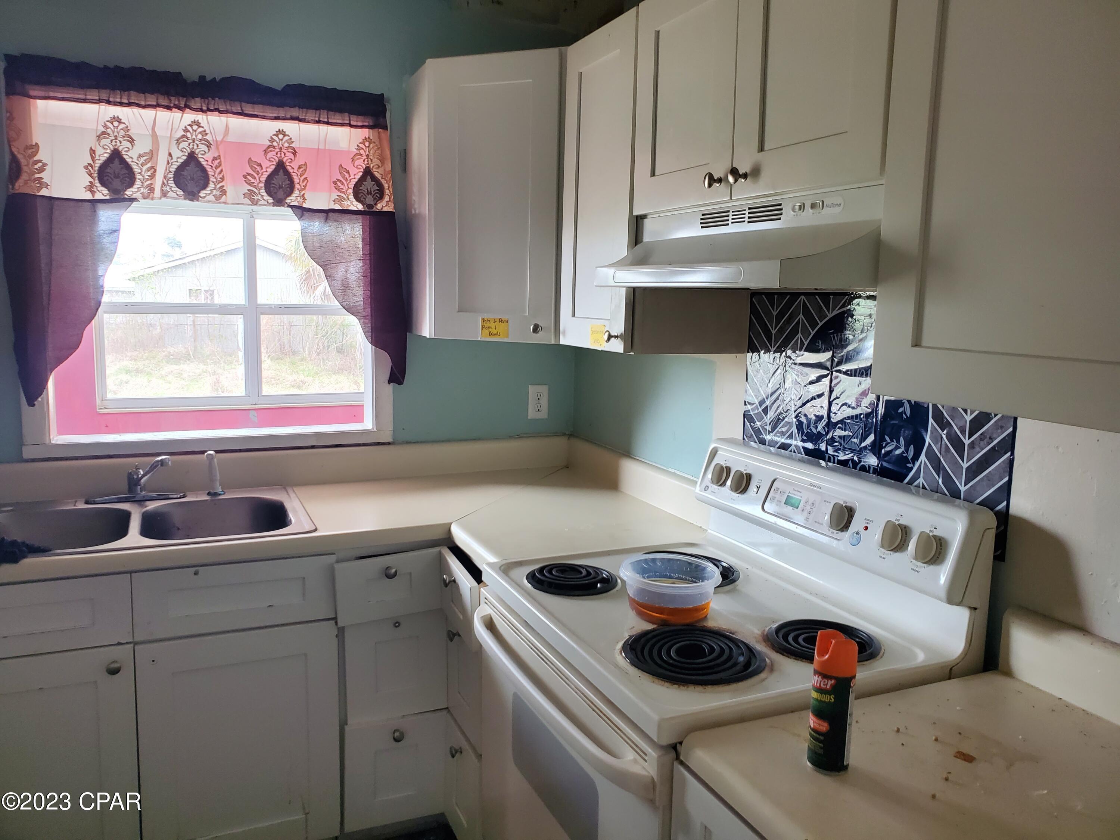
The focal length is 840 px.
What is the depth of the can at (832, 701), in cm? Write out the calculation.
Endpoints: (837, 631), (826, 772)
Physical size ≈ 18.6 cm
Size in pixels = √((837 - 826)² + (772 - 631)²) = 141 px
Depth = focal length × physical size / size in pixels = 840 × 18.6 / 141 = 110.8 cm
